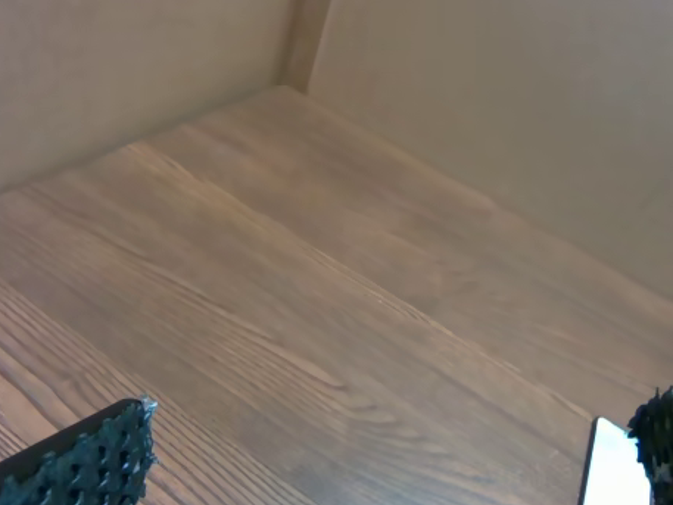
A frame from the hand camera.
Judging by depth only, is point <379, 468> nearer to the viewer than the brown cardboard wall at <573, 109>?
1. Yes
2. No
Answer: 1.
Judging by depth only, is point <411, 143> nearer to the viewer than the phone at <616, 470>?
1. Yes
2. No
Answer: 2.
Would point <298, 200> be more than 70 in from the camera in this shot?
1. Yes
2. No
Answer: 2.
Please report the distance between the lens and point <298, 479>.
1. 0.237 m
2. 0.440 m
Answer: 2.
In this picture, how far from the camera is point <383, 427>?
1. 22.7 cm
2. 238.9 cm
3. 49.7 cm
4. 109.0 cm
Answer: 3.
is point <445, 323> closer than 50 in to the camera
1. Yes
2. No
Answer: 1.
